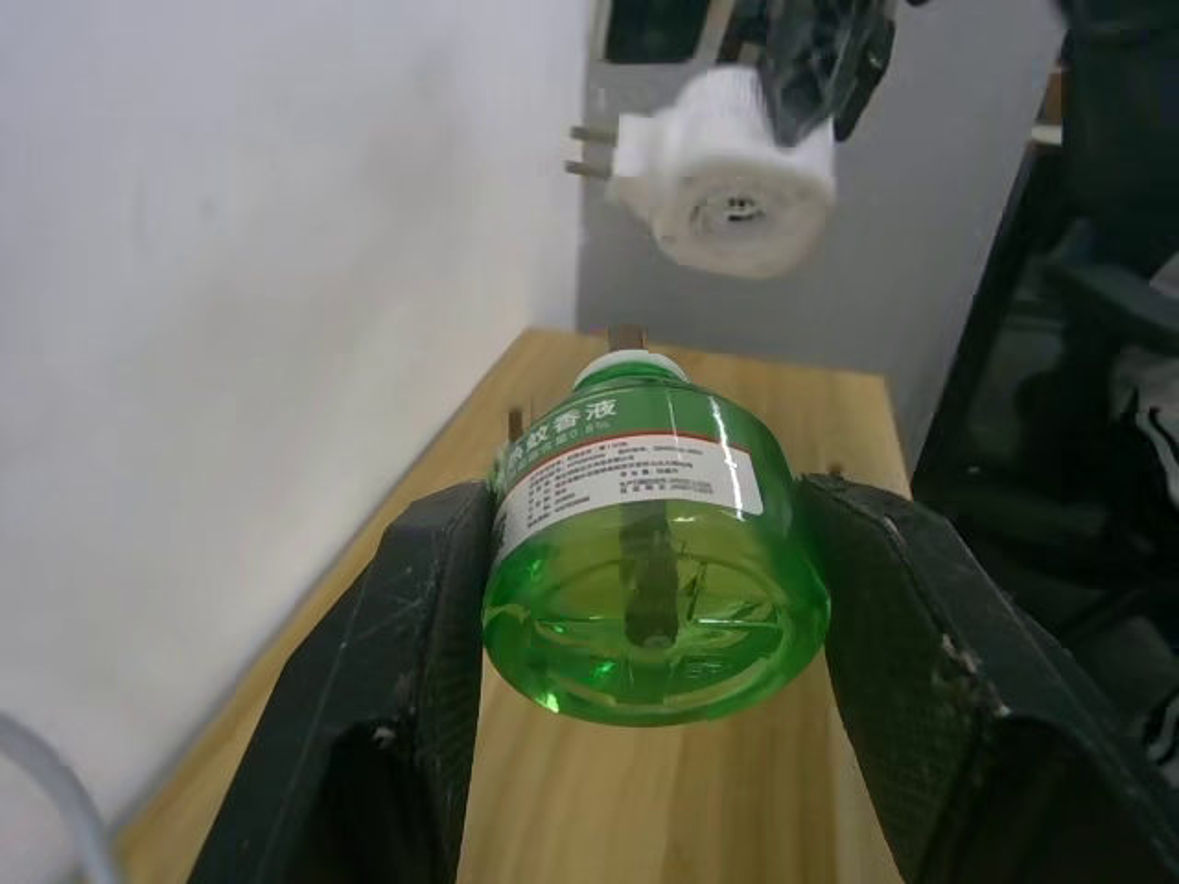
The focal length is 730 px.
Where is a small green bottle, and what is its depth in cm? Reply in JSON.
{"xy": [656, 597], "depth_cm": 8.3}
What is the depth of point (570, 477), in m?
0.09
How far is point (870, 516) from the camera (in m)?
0.08
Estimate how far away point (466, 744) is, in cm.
7.6
